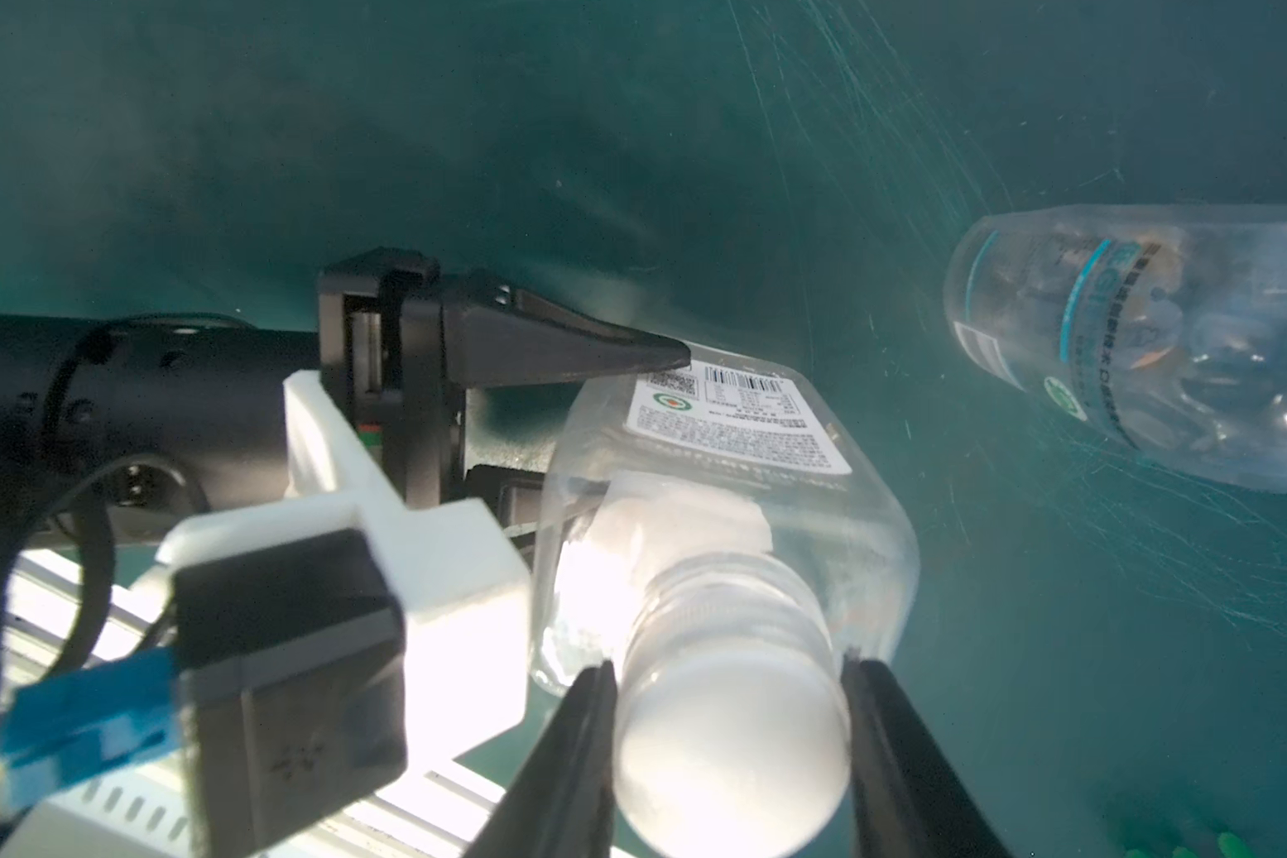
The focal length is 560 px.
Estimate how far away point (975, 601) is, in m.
0.291
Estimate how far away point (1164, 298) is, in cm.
13.8
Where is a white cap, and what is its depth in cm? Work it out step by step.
Position in the image: (729, 706)
Opposite edges: (617, 717), (846, 708)
Size in pixels = √((846 - 617)² + (717 - 708)²) = 229 px
Real size ≈ 3.4 cm
Distance = focal length · real size / size in pixels = 560 · 3.4 / 229 = 8.3 cm
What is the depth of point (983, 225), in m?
0.234
